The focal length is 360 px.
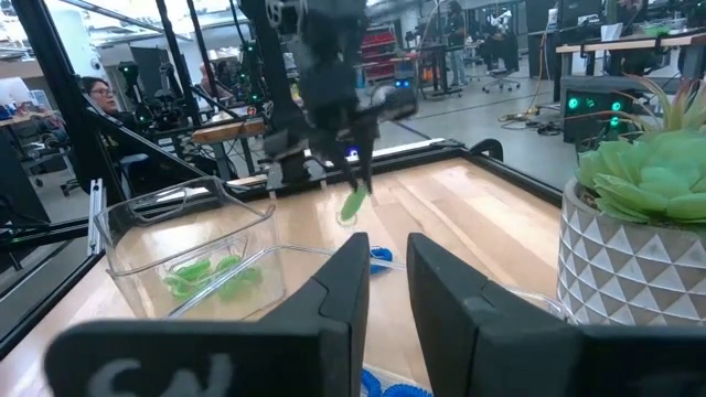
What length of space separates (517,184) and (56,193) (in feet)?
14.11

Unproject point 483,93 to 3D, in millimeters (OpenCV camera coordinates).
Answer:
(1663, -1347, 4504)

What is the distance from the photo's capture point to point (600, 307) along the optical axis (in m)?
0.25

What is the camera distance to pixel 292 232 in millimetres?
599

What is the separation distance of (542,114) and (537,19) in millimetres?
1055

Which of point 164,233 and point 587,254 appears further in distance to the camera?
point 164,233

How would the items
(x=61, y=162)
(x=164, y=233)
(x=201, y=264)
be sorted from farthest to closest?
(x=61, y=162) > (x=164, y=233) > (x=201, y=264)

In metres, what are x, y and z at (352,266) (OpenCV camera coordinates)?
(0.000, 0.015, 0.081)

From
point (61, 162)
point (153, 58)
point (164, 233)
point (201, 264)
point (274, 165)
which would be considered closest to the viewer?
point (201, 264)

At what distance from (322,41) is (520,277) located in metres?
0.33

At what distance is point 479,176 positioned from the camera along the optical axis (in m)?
0.70

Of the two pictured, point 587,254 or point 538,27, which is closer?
point 587,254

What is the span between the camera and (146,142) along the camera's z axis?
74.4 centimetres

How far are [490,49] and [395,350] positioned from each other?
16.054 ft

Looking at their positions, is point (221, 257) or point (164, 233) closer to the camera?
point (221, 257)

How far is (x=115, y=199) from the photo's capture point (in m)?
0.76

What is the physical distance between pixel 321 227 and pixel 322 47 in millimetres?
303

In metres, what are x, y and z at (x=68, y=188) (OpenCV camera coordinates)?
(-2.856, -0.118, 3.567)

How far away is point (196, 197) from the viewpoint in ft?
2.04

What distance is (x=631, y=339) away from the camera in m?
0.03

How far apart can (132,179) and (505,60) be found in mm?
4680

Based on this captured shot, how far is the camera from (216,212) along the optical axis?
0.64 m

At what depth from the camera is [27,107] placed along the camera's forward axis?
12.393ft
